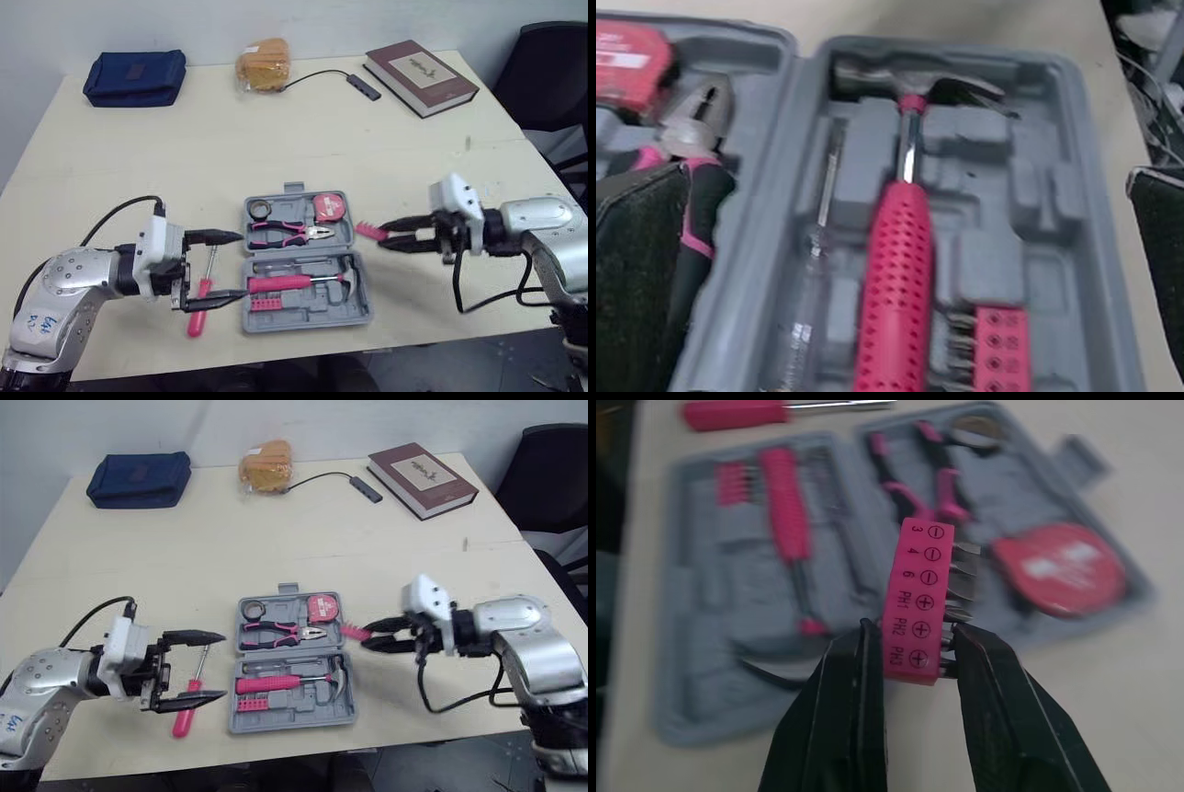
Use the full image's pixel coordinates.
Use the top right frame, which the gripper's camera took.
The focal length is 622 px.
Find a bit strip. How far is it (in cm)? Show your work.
Pixel: (988, 380)
Edges: (946, 382), (1029, 382)
Size in pixels = 1029 - 946 = 83 px
Real size ≈ 2.5 cm
Depth = focal length · real size / size in pixels = 622 · 2.5 / 83 = 18.7 cm
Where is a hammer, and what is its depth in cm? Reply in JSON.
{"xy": [895, 318], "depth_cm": 18.7}
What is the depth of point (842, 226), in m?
0.22
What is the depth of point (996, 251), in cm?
20.6
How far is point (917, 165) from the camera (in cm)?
23.7
